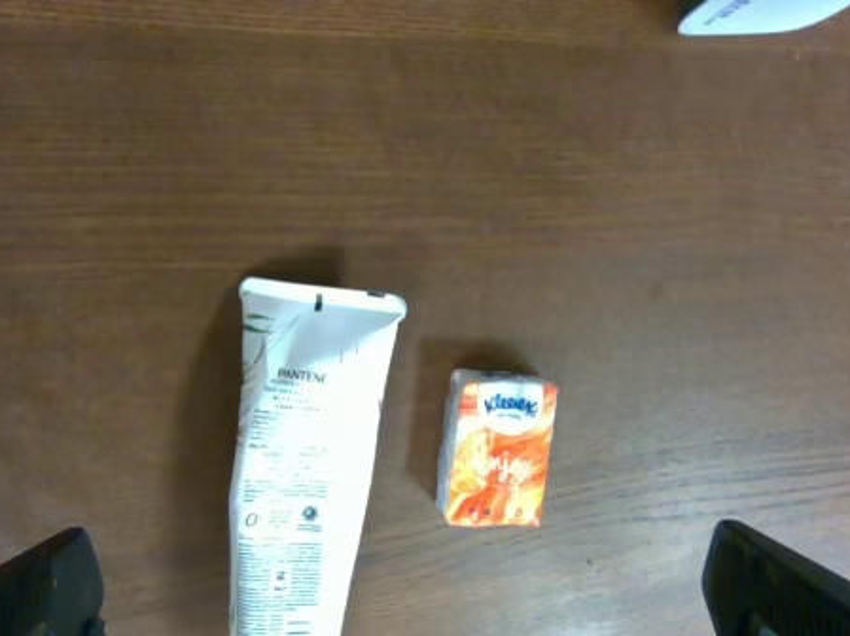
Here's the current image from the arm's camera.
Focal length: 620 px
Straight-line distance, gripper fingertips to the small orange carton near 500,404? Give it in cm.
Distance is 20.9 cm.
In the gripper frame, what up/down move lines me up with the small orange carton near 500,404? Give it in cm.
Move the gripper 8.6 cm down.
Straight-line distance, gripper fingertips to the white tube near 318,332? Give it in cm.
Distance is 18.1 cm.
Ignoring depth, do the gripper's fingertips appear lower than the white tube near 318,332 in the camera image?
Yes.
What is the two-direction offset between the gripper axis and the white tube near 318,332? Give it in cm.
Move 3.7 cm left and 4.2 cm down.
